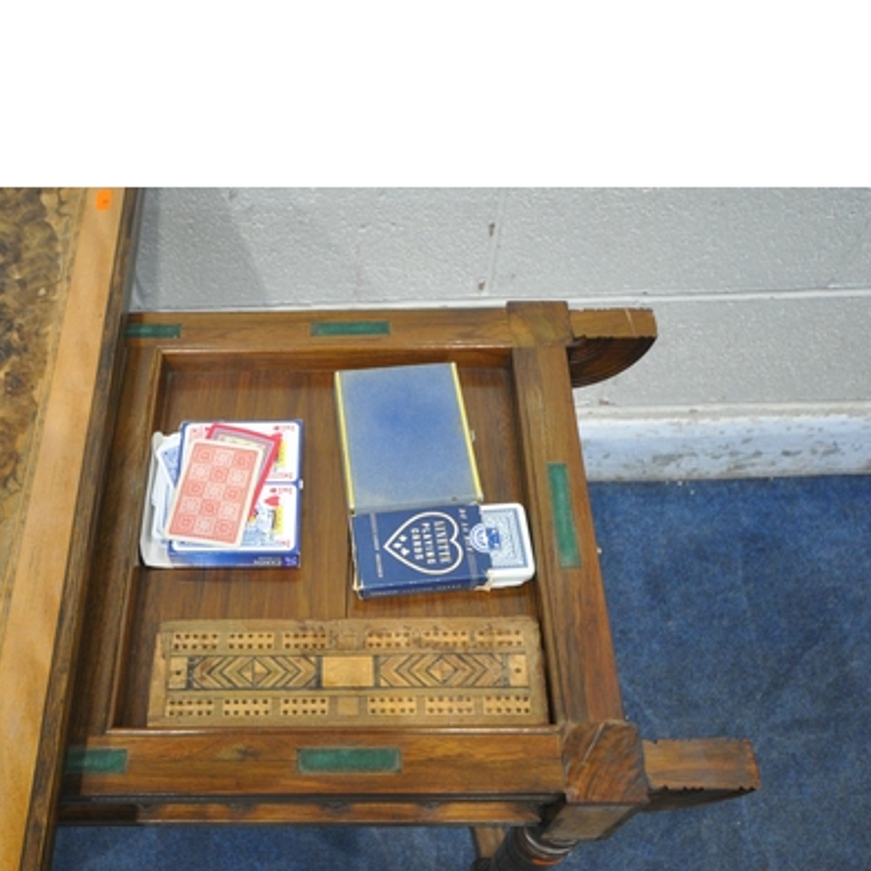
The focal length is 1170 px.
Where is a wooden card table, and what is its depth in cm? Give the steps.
Pixel: (346, 658)
Opposite edges: (105, 471), (747, 791)
Size in the image = √((747 - 105)² + (791 - 471)²) = 717 px
Real size ≈ 45.9 cm
Depth = focal length × real size / size in the image = 1170 × 45.9 / 717 = 74.9 cm
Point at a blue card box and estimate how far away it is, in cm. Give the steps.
Pixel: (417, 551)
Opposite edges: (353, 555), (486, 553)
Size in the image = √((486 - 353)² + (555 - 553)²) = 133 px
Real size ≈ 8.8 cm
Depth = focal length × real size / size in the image = 1170 × 8.8 / 133 = 77.4 cm
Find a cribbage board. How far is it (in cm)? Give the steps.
Pixel: (348, 671)
Opposite edges: (152, 676), (540, 671)
Size in the image = √((540 - 152)² + (676 - 671)²) = 388 px
Real size ≈ 24.4 cm
Depth = focal length × real size / size in the image = 1170 × 24.4 / 388 = 73.6 cm
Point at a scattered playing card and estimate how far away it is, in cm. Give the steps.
Pixel: (214, 493)
Opposite edges: (192, 540), (237, 444)
Size in the image = √((237 - 192)² + (540 - 444)²) = 106 px
Real size ≈ 7.1 cm
Depth = focal length × real size / size in the image = 1170 × 7.1 / 106 = 78.4 cm
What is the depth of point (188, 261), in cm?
104.9
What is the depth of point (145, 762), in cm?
70.2
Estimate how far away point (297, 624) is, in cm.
75.3
